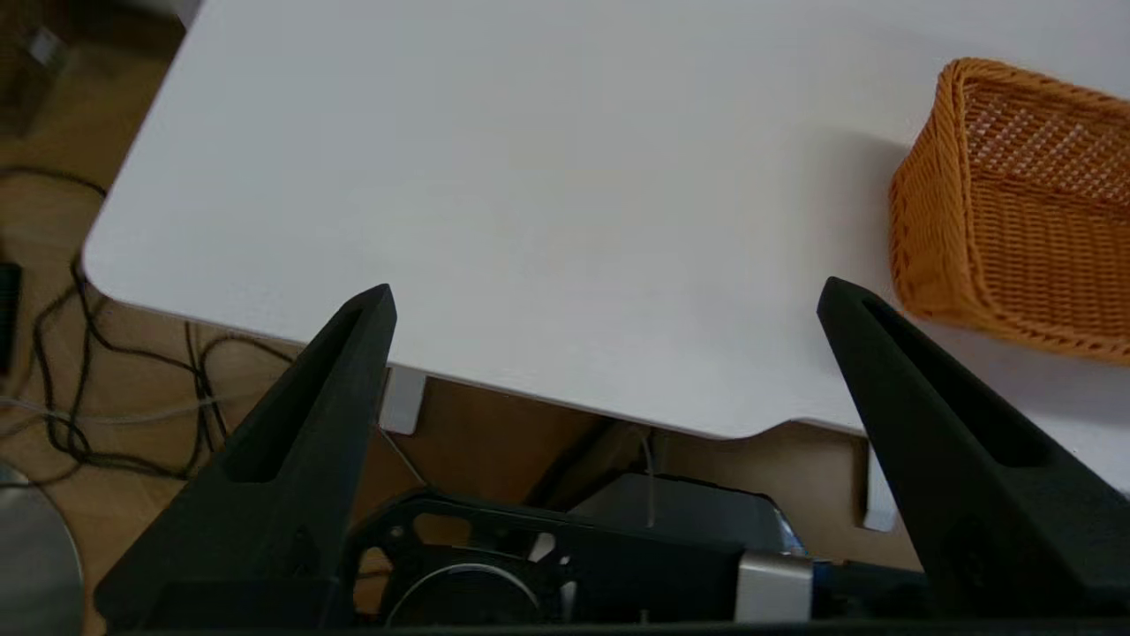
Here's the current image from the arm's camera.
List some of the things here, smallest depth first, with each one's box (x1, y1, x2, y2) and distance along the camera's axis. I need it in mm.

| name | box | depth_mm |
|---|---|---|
| brown wicker basket | [890, 58, 1130, 364] | 465 |
| black cable | [63, 286, 191, 479] | 949 |

